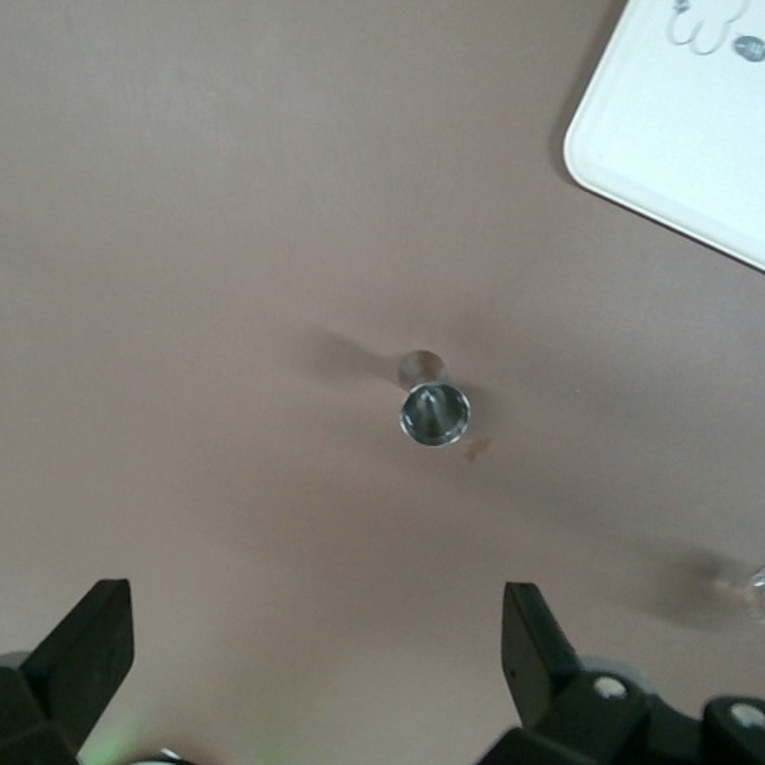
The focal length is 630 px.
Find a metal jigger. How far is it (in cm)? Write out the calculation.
Position in the image: (437, 407)
Endpoints: (406, 399), (466, 397)
Apparent size = sqrt((466 - 406)^2 + (399 - 397)^2) = 60 px
Actual size ≈ 4.1 cm
Distance = focal length * actual size / apparent size = 630 * 4.1 / 60 = 43.0 cm
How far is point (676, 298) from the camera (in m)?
0.527
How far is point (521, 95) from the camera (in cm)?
48.5
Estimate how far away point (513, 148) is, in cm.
49.5
